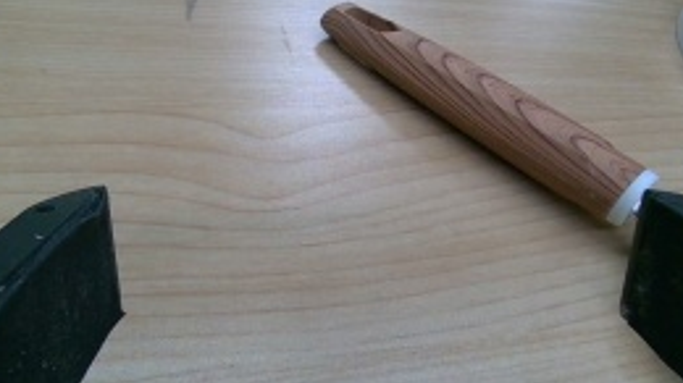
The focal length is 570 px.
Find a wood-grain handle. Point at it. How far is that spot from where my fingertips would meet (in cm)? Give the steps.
Where the fingertips would meet: at (361, 242), depth: about 11.4 cm
Wood-grain handle: at (568, 158), depth: about 16.1 cm
Ahead = object depth - fingertip depth = 16.1 - 11.4 = 4.7 cm
Right of the fingertips: about 6.3 cm
Down from the fingertips: about -2.1 cm
Straight-line distance = sqrt(ahead^2 + right^2 + down^2) = sqrt(4.7^2 + 6.3^2 + (-2.1)^2) = 8.1 cm
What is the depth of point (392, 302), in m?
0.140
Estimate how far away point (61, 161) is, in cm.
15.6
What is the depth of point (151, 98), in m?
0.178
